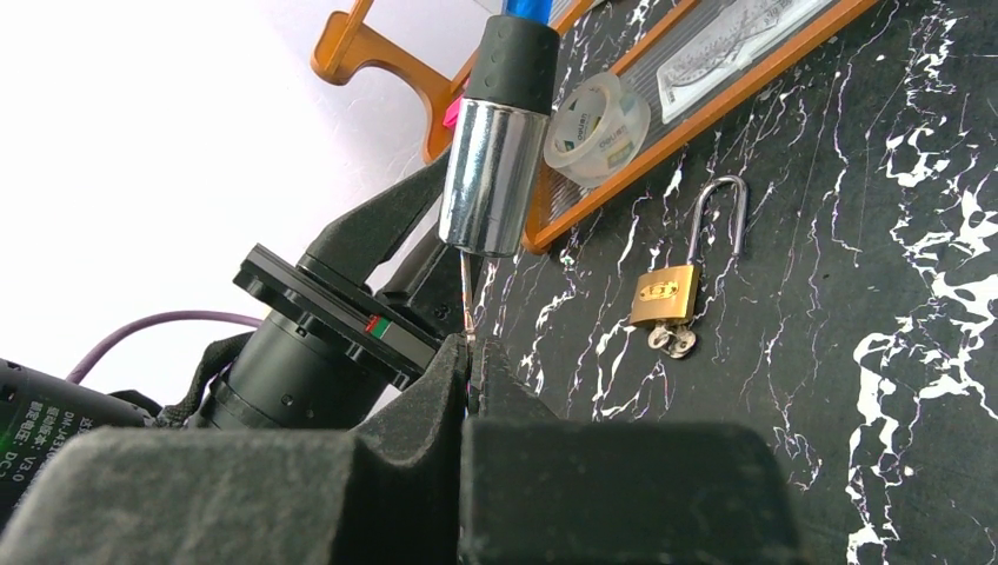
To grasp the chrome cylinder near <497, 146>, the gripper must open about 2.4 centimetres.
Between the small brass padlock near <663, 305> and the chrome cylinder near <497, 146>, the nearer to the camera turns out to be the chrome cylinder.
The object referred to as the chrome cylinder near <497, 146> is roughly 3.9 centimetres long.
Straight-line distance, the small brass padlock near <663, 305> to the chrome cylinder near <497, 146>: 30.6 centimetres.
